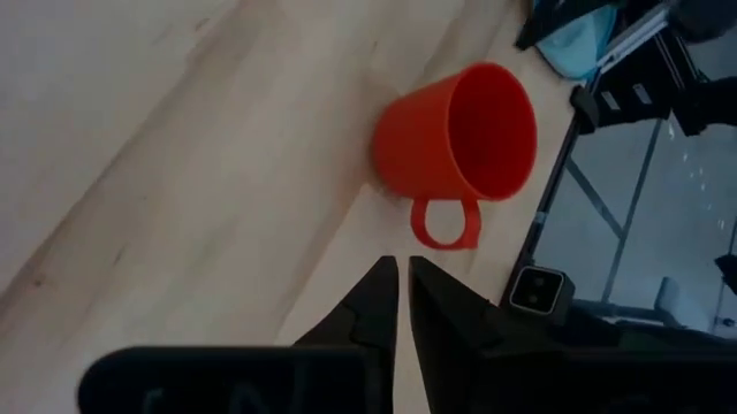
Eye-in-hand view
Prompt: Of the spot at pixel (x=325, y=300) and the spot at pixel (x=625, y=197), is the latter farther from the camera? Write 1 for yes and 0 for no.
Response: 1

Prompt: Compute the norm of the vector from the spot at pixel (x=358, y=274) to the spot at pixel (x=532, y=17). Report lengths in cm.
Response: 24.6 centimetres

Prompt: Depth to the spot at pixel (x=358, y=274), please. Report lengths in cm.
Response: 28.7 centimetres

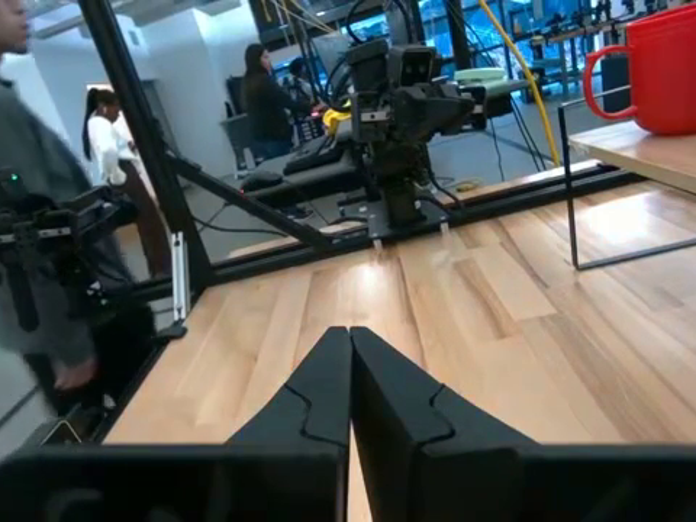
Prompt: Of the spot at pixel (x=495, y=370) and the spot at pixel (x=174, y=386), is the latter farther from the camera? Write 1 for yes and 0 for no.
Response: 1

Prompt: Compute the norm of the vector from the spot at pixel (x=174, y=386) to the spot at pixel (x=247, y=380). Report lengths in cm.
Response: 9.4 centimetres

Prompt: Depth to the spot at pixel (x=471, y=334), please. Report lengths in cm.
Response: 48.1 centimetres

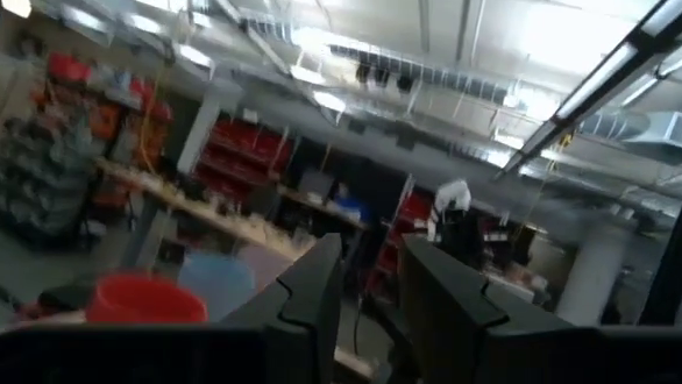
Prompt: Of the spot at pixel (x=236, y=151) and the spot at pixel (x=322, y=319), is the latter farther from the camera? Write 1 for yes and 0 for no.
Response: 0

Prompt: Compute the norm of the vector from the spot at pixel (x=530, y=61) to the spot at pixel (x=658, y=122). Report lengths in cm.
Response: 101.5 centimetres

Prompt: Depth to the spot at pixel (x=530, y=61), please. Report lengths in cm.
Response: 294.3 centimetres

